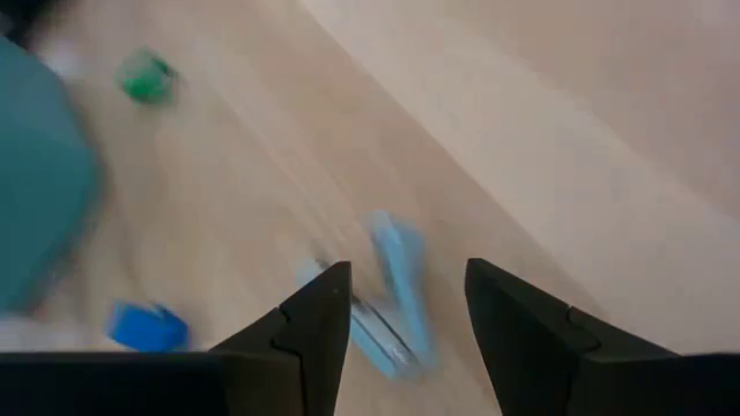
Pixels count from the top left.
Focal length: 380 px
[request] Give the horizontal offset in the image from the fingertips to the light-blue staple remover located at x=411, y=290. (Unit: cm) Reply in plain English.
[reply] In the left-right direction, the light-blue staple remover located at x=411, y=290 is displaced from the claw by 0.5 cm to the right.
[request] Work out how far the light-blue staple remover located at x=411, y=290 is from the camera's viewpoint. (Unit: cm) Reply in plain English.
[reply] As far as I can tell, the light-blue staple remover located at x=411, y=290 is 15.2 cm from the camera.
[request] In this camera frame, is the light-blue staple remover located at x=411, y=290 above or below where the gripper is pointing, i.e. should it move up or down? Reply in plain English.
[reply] To point right at the light-blue staple remover located at x=411, y=290, the image-frame shift for the gripper is down.
